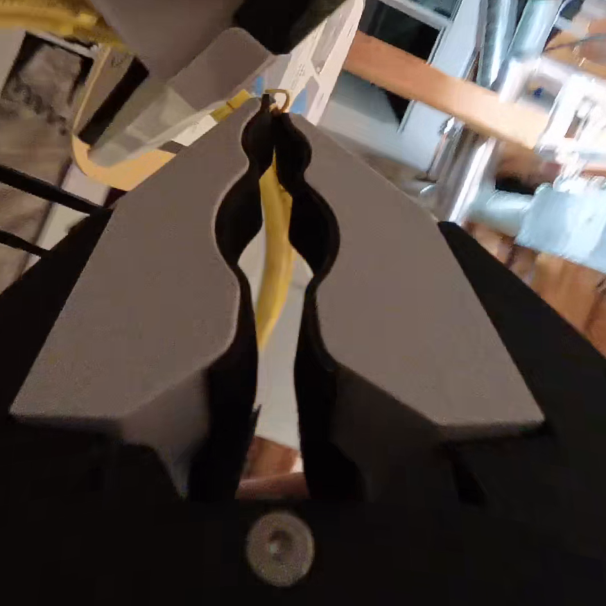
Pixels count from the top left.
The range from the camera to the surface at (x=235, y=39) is 113 mm.
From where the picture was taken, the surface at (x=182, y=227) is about 91 mm away.
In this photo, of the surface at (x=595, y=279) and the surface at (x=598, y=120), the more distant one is the surface at (x=595, y=279).
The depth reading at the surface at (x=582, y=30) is 3677 mm.
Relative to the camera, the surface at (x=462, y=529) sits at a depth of 59 mm.
